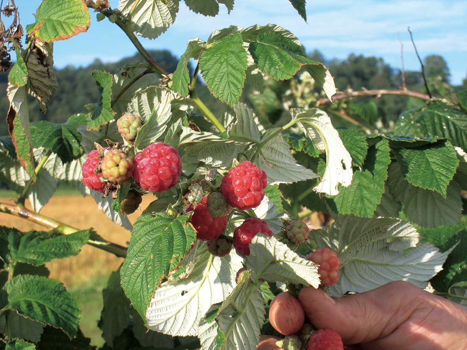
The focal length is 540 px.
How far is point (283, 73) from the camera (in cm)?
25.9
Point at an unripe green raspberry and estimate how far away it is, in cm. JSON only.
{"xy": [116, 165], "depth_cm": 21.0}
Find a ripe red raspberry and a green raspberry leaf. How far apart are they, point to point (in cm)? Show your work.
Ripe red raspberry: at (157, 167), depth ~ 20.8 cm
Green raspberry leaf: at (152, 256), depth ~ 20.6 cm
Gap in the image plane ~ 3.4 cm
Depth gap = 20.8 - 20.6 = 0.2 cm
Total distance = sqrt(gap in the image plane**2 + depth gap**2) = sqrt(3.4**2 + 0.2**2) = 3.4 cm
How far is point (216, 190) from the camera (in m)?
0.222
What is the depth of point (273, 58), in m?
0.266
